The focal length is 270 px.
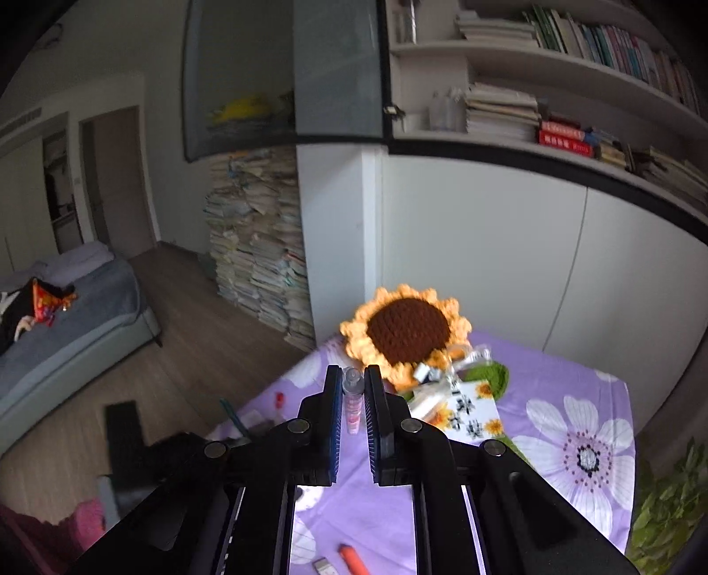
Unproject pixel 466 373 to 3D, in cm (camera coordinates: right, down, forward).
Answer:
(16.1, 10.0, 35.1)

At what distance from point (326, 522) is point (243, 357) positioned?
109.1 centimetres

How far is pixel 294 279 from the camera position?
1123 mm

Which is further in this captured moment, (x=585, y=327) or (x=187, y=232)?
(x=187, y=232)

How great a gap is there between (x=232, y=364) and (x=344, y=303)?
656mm

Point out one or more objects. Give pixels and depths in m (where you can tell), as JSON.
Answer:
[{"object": "pink patterned pen", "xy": [352, 400]}, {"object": "card", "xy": [468, 411], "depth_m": 0.302}, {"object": "orange cap", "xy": [351, 560]}]

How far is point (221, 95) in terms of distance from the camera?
286 millimetres

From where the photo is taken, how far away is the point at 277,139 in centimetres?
39.0

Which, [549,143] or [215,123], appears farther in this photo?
[549,143]

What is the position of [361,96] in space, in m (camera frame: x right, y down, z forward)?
(0.022, -0.481, 0.506)

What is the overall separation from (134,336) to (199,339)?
14.72 inches

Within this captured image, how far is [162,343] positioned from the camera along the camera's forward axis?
1.254 meters

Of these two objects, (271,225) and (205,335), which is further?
(205,335)

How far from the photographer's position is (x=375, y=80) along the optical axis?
519 millimetres

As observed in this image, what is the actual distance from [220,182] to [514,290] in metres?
1.336

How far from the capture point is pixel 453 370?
1.108ft

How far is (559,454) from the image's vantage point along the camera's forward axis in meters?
0.243

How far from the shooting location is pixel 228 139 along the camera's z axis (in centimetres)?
32.7
